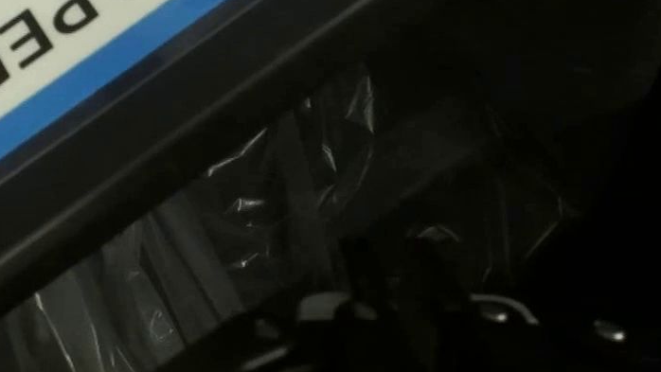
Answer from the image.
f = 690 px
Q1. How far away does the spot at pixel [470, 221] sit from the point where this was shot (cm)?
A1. roughly 53.0 cm

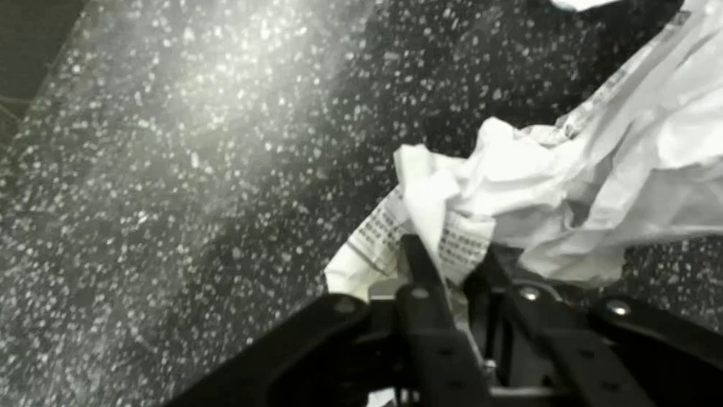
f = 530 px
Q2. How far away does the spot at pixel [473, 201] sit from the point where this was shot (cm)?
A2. roughly 15.2 cm

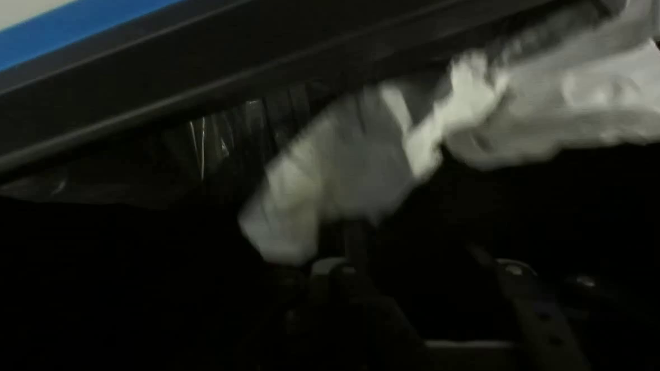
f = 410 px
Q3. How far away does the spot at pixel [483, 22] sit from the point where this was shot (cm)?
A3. roughly 10.4 cm

